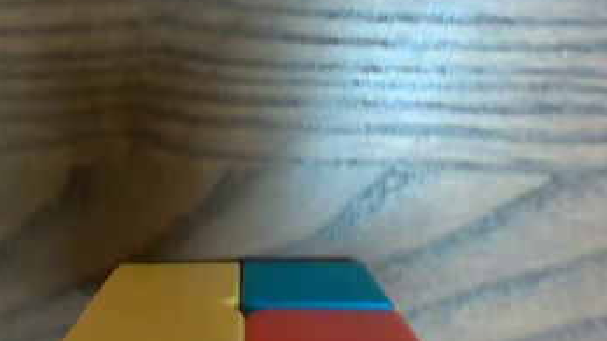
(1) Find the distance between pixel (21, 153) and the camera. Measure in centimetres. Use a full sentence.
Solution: The camera is separated from pixel (21, 153) by 10.8 centimetres.
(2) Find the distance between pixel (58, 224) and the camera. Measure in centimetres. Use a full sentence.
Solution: The camera is separated from pixel (58, 224) by 11.0 centimetres.
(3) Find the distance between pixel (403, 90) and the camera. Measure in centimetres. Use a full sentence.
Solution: The camera is separated from pixel (403, 90) by 11.5 centimetres.
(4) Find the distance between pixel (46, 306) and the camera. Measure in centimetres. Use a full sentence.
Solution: The camera is separated from pixel (46, 306) by 11.2 centimetres.
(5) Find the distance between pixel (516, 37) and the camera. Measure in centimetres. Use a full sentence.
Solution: The camera is separated from pixel (516, 37) by 11.6 centimetres.
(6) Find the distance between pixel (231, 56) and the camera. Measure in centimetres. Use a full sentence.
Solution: The camera is separated from pixel (231, 56) by 11.0 centimetres.
